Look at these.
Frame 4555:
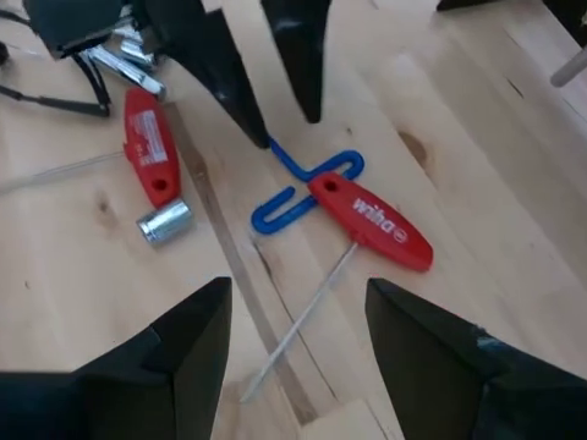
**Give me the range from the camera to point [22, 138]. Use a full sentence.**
The photo places point [22, 138] at a depth of 21.6 centimetres.

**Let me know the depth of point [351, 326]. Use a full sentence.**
The distance between the lens and point [351, 326] is 20.1 centimetres.

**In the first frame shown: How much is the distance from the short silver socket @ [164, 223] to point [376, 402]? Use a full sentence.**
The short silver socket @ [164, 223] and point [376, 402] sit about 13.4 centimetres from each other.

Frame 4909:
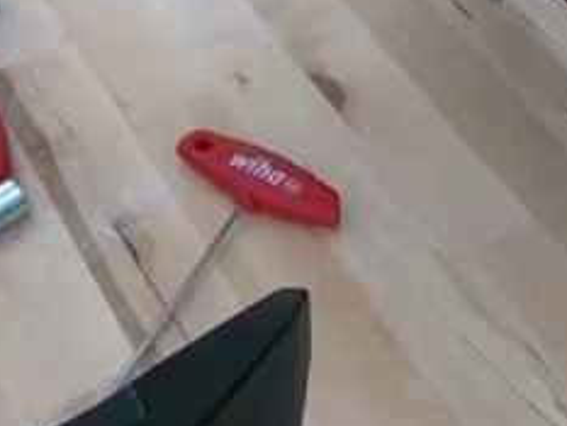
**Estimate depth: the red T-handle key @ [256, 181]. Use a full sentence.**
The scene depth at the red T-handle key @ [256, 181] is 33.7 centimetres.

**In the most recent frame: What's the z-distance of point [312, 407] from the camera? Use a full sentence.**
The depth of point [312, 407] is 29.9 centimetres.

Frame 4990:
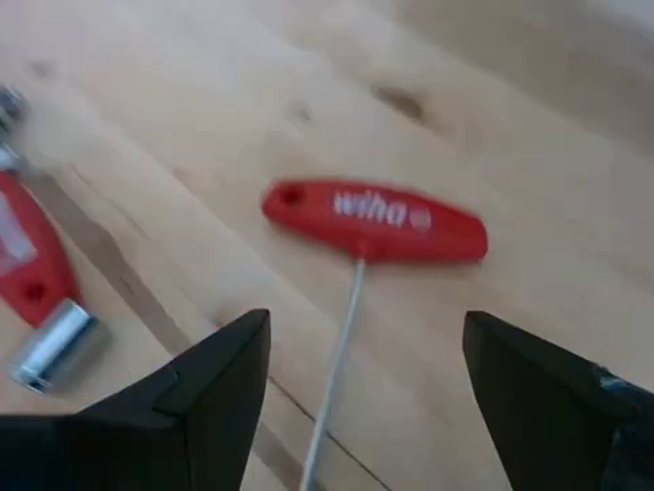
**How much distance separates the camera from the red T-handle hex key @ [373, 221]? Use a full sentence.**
Measured from the camera, the red T-handle hex key @ [373, 221] is 14.4 centimetres away.

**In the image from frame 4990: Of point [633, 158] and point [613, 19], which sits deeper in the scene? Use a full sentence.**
For point [633, 158] versus point [613, 19], the deeper object is point [613, 19].

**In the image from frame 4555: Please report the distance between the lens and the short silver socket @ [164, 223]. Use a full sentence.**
The camera is separated from the short silver socket @ [164, 223] by 19.5 centimetres.

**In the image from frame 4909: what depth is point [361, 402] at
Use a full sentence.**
Point [361, 402] is at a depth of 29.9 centimetres.

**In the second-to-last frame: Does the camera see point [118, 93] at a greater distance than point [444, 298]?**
yep

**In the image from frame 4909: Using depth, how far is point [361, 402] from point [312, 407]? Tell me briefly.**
Straight-line distance, point [361, 402] to point [312, 407]: 1.8 centimetres.

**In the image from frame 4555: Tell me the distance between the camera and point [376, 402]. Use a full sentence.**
The camera is separated from point [376, 402] by 18.8 centimetres.

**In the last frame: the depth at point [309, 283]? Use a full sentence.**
Point [309, 283] sits 15.0 centimetres from the camera.

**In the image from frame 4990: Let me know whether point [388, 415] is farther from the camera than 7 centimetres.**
yep

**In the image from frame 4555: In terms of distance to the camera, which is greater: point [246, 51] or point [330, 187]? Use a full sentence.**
From the camera's viewpoint, the farther of point [246, 51] and point [330, 187] is point [246, 51].

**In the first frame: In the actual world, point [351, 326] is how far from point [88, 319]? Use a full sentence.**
The vector from point [351, 326] to point [88, 319] has a length of 12.9 centimetres.

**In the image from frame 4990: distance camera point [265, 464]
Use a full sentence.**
Looking through the camera, point [265, 464] is about 12.4 centimetres away.

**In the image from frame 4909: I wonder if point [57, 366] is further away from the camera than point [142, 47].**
nope

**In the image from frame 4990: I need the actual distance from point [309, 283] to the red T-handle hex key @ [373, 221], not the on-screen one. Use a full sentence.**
The straight-line distance between point [309, 283] and the red T-handle hex key @ [373, 221] is 3.0 centimetres.

